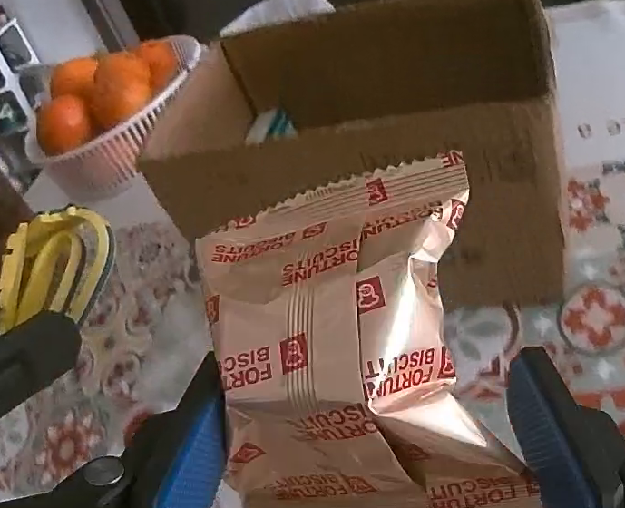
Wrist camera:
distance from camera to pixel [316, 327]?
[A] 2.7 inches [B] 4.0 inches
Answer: B
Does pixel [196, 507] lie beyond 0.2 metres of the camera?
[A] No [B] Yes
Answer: A
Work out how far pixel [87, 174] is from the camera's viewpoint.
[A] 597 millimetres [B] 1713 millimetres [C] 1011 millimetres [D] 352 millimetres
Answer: A
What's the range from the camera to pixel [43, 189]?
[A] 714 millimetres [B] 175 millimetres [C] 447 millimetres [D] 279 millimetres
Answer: A
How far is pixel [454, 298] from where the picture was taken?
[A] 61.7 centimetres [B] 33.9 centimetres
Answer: B
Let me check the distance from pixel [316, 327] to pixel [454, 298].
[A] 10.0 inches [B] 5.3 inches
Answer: A
